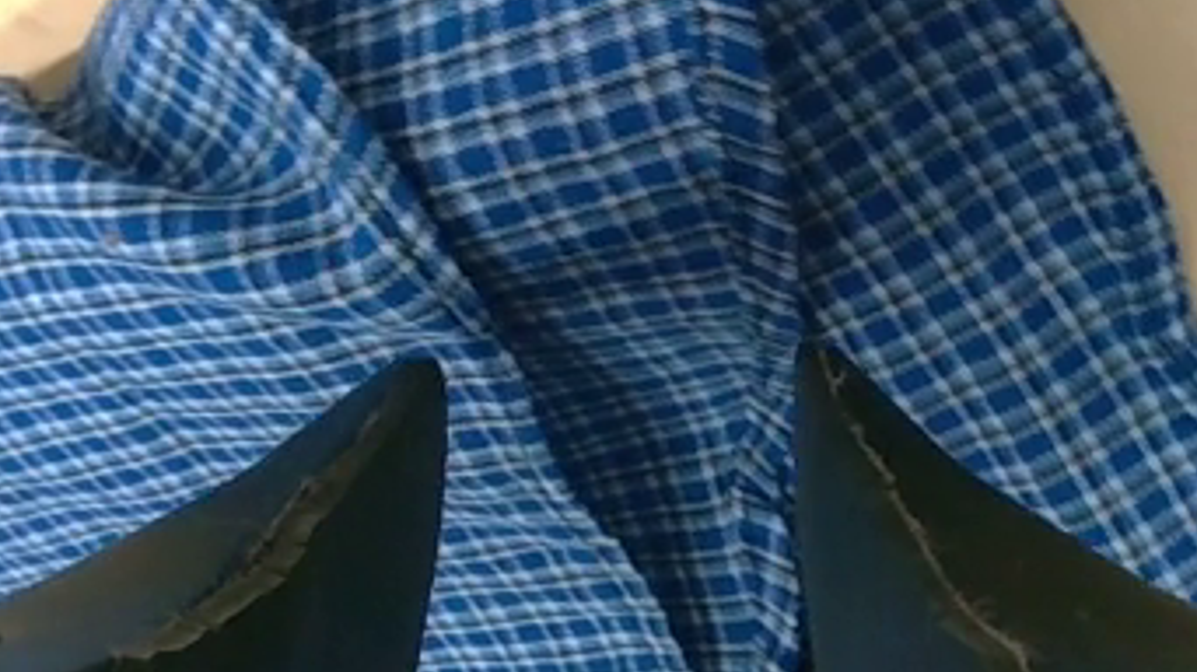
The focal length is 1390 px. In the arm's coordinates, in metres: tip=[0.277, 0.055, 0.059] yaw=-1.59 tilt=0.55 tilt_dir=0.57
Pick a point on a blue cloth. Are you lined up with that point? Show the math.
Blue cloth: at (684, 89)
Spot straight below the gripper: (650, 335)
Error right in the image ≈ 0.006 m
Error up in the image ≈ 0.034 m
Image right, in the arm's axes = (cos(yaw), sin(yaw)) = (cos(-1.59), sin(-1.59)) = (-0.019, -1.000)
Image up, in the arm's axes = (-sin(yaw), cos(yaw)) = (1.000, -0.019)
Move = error right * image right + error up * image up = 0.006 * (-0.019, -1.000) + 0.034 * (1.000, -0.019) = (0.034, -0.007) m
Goal = tip + move = (0.277, 0.055) + (0.034, -0.007) = (0.311, 0.048) m
Length of the move = sqrt(0.034^2 + (-0.007)^2) = 0.035 m
Lined up (within 0.02 m)? 0.035 >= 0.02, so no
